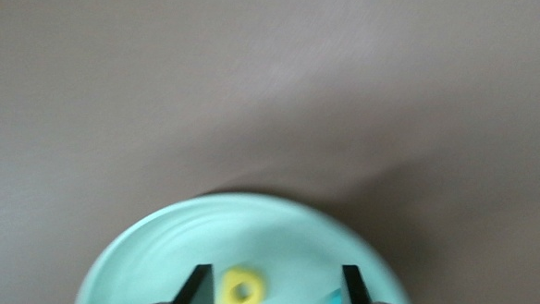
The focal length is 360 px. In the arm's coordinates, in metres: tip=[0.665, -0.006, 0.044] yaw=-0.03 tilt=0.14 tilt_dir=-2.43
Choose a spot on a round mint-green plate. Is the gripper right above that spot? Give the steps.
Round mint-green plate: at (274, 237)
Going straight down, the gripper lands at: (289, 238)
Error right in the image ≈ -0.009 m
Error up in the image ≈ 0.000 m
Image right, in the arm's axes = (cos(yaw), sin(yaw)) = (cos(-0.03), sin(-0.03)) = (1.000, -0.030)
Image up, in the arm's axes = (-sin(yaw), cos(yaw)) = (0.030, 1.000)
Move = error right * image right + error up * image up = -0.009 * (1.000, -0.030) + 0.000 * (0.030, 1.000) = (-0.009, 0.000) m
New position = tip + move = (0.665, -0.006) + (-0.009, 0.000) = (0.656, -0.006) m
Distance to move = sqrt((-0.009)^2 + 0.000^2) = 0.009 m
Lined up (within 0.02 m)? 0.009 < 0.02, so yes
